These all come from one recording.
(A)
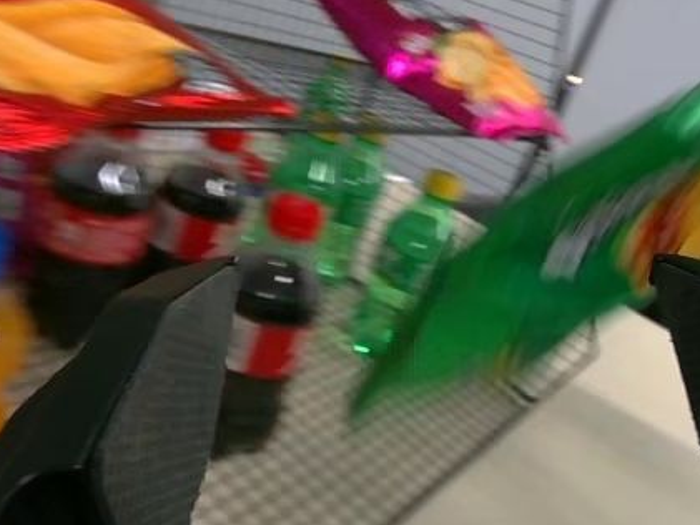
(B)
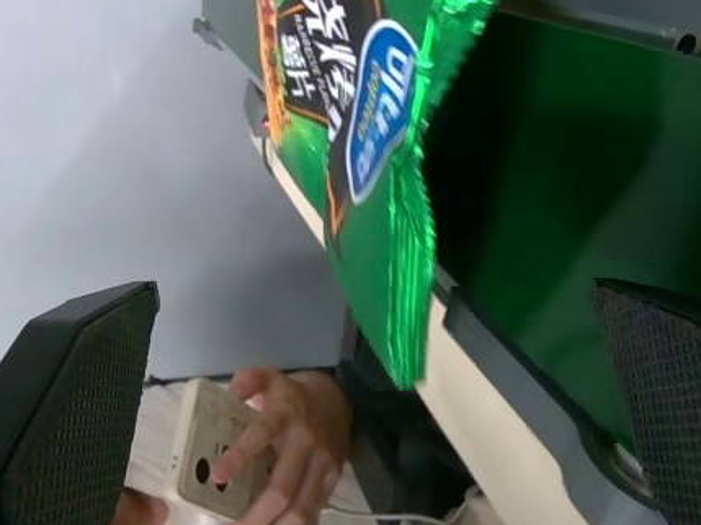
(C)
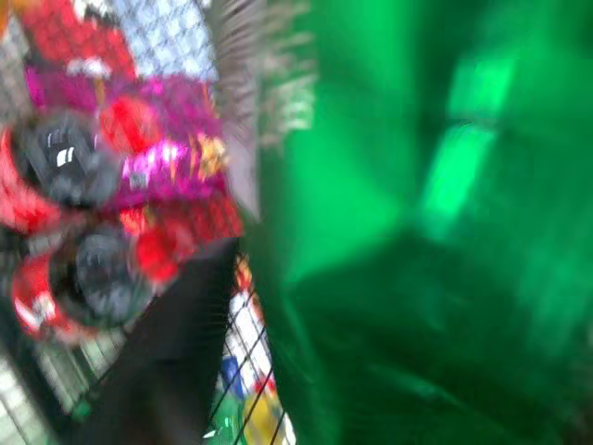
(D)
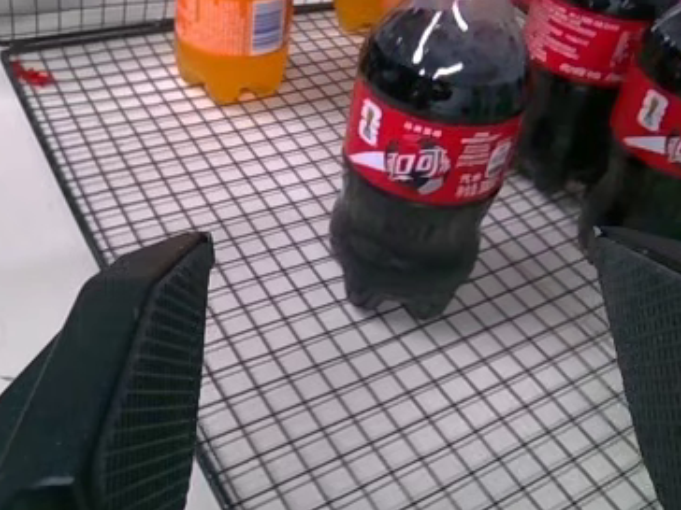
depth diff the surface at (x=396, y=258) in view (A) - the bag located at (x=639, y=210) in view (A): 33 cm
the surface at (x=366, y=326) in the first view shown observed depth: 50 cm
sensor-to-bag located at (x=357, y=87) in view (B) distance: 16 cm
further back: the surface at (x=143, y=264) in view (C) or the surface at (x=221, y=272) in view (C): the surface at (x=143, y=264) in view (C)
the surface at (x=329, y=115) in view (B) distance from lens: 19 cm
